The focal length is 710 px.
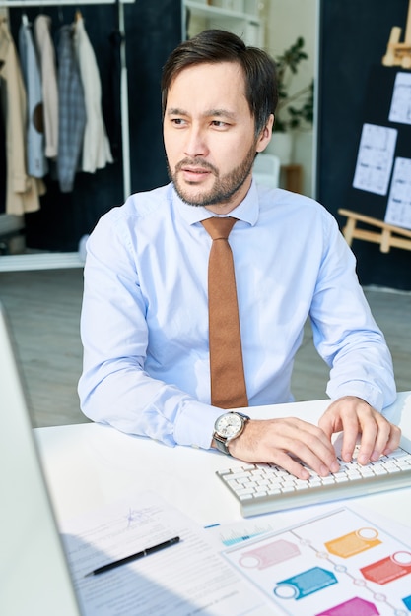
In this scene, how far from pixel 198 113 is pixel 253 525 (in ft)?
2.63

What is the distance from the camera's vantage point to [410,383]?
10.7 feet

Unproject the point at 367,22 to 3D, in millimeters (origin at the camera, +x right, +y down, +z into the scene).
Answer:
(1064, -1885, 4648)

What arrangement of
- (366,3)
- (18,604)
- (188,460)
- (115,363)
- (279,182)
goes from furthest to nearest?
(279,182), (366,3), (115,363), (188,460), (18,604)

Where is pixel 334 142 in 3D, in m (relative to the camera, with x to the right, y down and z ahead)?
(0.90, -1.16, 4.95)

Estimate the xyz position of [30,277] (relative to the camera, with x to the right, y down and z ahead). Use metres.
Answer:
(-1.31, -0.22, 5.27)

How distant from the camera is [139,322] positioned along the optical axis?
1.33 meters

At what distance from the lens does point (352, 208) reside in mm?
4730

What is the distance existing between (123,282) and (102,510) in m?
0.57

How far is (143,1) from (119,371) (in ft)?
14.3

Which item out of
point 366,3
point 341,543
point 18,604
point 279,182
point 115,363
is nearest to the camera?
point 18,604

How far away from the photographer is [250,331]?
144 centimetres

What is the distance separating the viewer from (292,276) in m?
1.46

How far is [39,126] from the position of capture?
481 cm

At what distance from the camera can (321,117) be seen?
4.98m

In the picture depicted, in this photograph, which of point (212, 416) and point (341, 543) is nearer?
point (341, 543)

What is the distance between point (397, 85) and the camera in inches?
174

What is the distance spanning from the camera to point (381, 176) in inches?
180

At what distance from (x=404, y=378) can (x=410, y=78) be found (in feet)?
6.73

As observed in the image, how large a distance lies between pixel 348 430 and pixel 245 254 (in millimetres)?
505

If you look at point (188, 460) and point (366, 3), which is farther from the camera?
point (366, 3)

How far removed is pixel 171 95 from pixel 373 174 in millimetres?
3469

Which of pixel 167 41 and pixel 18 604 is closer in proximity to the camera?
pixel 18 604
